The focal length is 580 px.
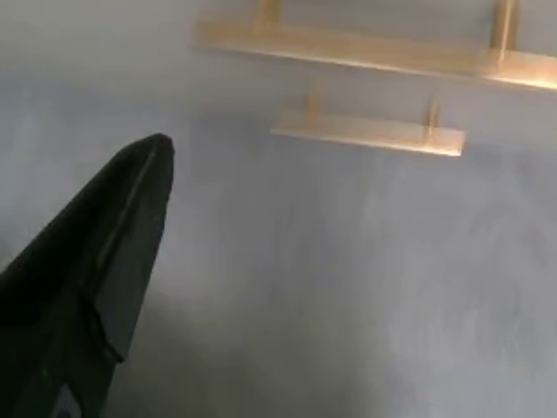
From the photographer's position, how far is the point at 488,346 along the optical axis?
573 millimetres

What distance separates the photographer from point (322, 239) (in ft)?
1.94

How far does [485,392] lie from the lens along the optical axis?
0.58m

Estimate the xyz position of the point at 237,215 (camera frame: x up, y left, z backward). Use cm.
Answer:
(-0.6, 4.0, -60.6)

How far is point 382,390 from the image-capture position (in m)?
0.61

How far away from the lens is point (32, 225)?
0.65 metres

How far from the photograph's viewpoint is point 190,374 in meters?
0.65

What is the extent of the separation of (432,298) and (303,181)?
177 mm

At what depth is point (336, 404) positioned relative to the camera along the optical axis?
61.9 centimetres

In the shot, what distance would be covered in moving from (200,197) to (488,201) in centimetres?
29.6

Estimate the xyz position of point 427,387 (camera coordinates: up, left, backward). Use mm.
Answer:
(-183, -154, -592)

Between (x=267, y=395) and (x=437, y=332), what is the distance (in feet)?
0.63

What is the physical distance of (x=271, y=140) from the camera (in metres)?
0.60

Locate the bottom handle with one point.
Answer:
(368,131)

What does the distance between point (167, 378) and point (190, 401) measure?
1.39 inches
